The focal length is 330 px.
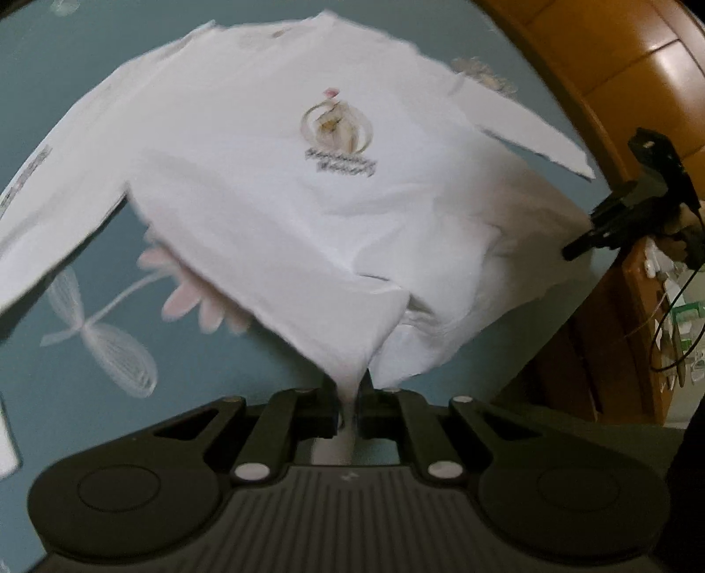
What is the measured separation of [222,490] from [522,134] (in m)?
0.564

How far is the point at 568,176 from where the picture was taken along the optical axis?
1.446 feet

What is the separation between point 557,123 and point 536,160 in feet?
0.497

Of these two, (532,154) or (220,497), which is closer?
(220,497)

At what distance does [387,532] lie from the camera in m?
0.046

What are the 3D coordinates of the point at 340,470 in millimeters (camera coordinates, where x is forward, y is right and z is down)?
(66, -1, 37)

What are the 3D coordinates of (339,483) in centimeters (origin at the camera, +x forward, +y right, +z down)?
(6.1, -0.2, 3.8)

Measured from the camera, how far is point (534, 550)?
0.118 feet

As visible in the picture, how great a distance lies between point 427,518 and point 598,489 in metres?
0.038

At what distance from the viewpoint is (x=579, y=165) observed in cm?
45.8

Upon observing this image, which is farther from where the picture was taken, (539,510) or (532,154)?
(532,154)

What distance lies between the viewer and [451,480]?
2.33 inches

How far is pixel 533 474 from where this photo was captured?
5.7 cm

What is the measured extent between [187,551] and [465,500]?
0.166 ft

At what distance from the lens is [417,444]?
7.4cm

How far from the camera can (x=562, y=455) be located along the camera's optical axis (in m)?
0.061
